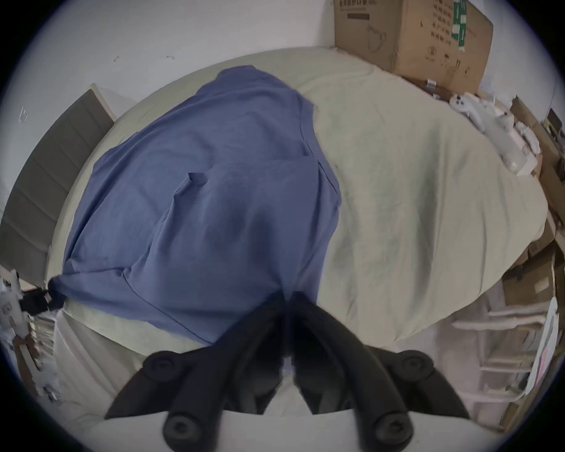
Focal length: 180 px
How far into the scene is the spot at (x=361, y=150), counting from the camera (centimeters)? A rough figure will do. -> 19 centimeters.
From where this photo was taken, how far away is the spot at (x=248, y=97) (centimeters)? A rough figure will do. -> 26 centimeters.
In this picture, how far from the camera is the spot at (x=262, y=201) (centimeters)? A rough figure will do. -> 17 centimeters.
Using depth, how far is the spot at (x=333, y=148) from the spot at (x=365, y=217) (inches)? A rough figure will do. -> 4 inches.
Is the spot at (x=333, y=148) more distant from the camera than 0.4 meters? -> No.
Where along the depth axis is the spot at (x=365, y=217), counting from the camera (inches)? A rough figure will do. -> 6 inches.
